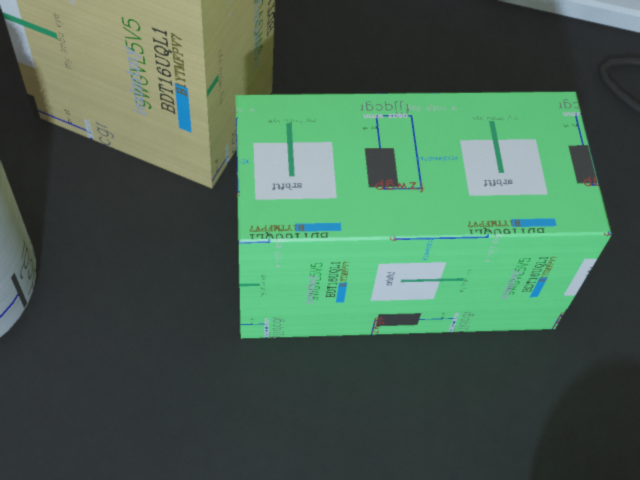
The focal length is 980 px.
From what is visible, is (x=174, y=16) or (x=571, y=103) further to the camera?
(x=571, y=103)

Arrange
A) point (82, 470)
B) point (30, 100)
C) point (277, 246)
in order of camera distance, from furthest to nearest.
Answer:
1. point (30, 100)
2. point (82, 470)
3. point (277, 246)

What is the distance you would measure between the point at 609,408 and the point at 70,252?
232mm

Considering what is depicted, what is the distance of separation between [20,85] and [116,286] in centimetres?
12.0

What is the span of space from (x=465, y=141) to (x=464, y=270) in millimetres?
48

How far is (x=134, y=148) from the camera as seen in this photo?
437mm

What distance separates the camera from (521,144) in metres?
0.363

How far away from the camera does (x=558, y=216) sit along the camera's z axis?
348 millimetres

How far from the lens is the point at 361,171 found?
353 millimetres

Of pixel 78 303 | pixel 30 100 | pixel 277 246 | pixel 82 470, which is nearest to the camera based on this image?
pixel 277 246

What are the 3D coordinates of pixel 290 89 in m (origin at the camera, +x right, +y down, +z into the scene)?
(-0.014, -0.072, 0.470)

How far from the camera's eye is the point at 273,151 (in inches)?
13.97

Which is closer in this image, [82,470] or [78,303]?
[82,470]

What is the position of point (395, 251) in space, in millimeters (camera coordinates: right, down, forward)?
(27, 4, 347)

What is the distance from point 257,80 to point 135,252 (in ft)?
0.309

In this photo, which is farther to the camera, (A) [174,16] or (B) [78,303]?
(B) [78,303]

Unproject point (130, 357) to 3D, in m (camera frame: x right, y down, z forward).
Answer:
(-0.076, 0.047, 0.393)

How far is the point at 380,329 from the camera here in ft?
1.315

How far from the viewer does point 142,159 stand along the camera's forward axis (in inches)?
17.41

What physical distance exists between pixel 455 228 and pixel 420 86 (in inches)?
5.94

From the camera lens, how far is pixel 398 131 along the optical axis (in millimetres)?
363

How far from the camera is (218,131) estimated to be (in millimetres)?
414

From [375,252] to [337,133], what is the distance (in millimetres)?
48
